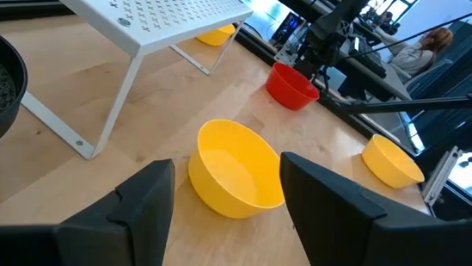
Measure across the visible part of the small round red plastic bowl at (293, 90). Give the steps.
Actual size ≈ 10.0 cm
Edge pixels: (271, 72), (308, 103)
Size in the image = sqrt((308 - 271)^2 + (103 - 72)^2) = 48 px
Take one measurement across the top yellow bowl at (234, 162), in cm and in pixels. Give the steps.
Actual size ≈ 11.8 cm
Edge pixels: (228, 119), (240, 217)
Size in the image = sqrt((240 - 228)^2 + (217 - 119)^2) = 99 px
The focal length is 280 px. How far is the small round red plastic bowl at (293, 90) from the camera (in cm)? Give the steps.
Distance = focal length * actual size / size in the image = 280 * 10.0 / 48 = 58.3 cm
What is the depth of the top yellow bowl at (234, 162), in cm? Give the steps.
Distance = focal length * actual size / size in the image = 280 * 11.8 / 99 = 33.4 cm
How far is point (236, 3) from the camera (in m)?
0.427
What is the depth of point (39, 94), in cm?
29.6
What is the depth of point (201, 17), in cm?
30.0
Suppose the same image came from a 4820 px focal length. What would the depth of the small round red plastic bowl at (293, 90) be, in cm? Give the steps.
Distance = focal length * actual size / size in the image = 4820 * 10.0 / 48 = 1004.2 cm
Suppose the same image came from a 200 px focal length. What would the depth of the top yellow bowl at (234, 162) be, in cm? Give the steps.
Distance = focal length * actual size / size in the image = 200 * 11.8 / 99 = 23.8 cm
